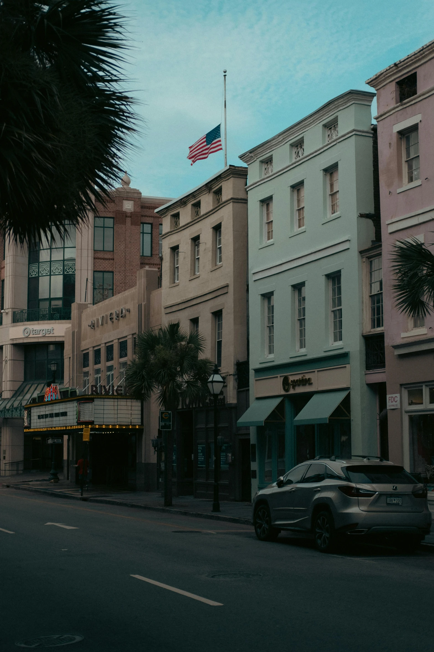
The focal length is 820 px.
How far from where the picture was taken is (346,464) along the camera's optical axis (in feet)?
49.0

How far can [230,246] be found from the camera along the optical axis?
30828 millimetres

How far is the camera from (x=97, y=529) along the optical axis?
19297 millimetres

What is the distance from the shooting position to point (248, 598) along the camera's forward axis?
9789mm

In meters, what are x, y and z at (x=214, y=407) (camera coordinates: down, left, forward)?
(2.79, 0.09, 28.06)

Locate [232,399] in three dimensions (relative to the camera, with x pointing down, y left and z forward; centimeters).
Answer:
(270, -58, 3023)

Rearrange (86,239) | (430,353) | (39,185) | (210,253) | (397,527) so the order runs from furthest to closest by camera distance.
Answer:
(86,239) → (210,253) → (430,353) → (397,527) → (39,185)

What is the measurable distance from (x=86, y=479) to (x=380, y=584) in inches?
1347

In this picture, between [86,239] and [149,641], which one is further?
[86,239]

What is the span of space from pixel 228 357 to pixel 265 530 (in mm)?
14083

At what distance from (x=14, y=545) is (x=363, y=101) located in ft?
51.8

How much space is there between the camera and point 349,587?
1059 centimetres

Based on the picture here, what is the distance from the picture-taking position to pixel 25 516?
23516 mm

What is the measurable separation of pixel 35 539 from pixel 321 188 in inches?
544

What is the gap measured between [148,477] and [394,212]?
1983 cm

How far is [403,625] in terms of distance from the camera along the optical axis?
27.1 ft

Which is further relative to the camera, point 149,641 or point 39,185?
point 39,185

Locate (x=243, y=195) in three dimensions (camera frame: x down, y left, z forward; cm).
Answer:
(-493, -98, 3098)

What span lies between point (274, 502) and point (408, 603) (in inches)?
281

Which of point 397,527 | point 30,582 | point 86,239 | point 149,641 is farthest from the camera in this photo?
point 86,239

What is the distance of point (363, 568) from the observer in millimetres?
12508

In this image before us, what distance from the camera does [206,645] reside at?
745 centimetres

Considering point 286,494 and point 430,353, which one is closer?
point 286,494
